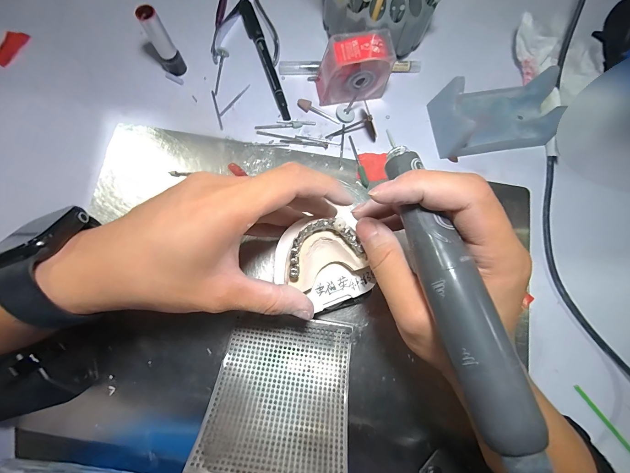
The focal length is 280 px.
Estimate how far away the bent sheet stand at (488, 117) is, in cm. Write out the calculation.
Edge pixels: (431, 126), (566, 106)
Actual span ≈ 12.6 cm
Span in the image = √((566 - 431)² + (126 - 106)²) = 136 px
Distance from the camera = focal length × actual span / span in the image = 280 × 12.6 / 136 = 25.9 cm
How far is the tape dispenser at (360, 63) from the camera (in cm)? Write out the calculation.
Edge pixels: (319, 67), (392, 67)
Actual span ≈ 6.8 cm
Span in the image = 392 - 319 = 73 px
Distance from the camera = focal length × actual span / span in the image = 280 × 6.8 / 73 = 26.1 cm
